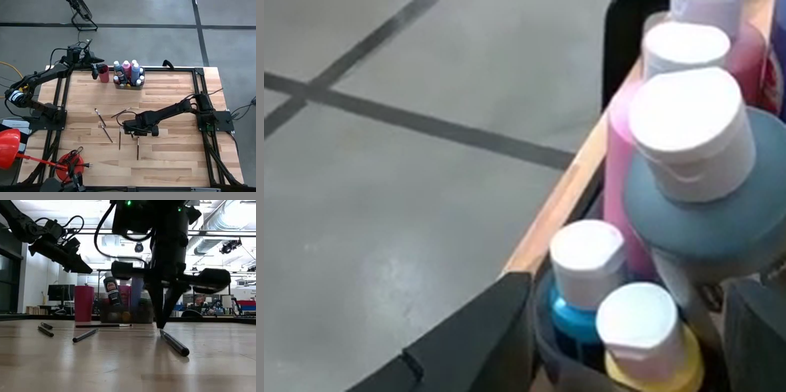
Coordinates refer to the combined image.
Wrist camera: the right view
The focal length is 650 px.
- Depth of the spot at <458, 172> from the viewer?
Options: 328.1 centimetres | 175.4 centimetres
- 175.4 centimetres
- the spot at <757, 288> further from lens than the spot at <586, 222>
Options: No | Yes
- No
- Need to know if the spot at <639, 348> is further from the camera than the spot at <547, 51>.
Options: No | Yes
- No
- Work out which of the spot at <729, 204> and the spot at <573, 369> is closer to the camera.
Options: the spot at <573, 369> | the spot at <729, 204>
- the spot at <729, 204>
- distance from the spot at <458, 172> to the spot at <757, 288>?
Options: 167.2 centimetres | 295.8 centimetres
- 167.2 centimetres
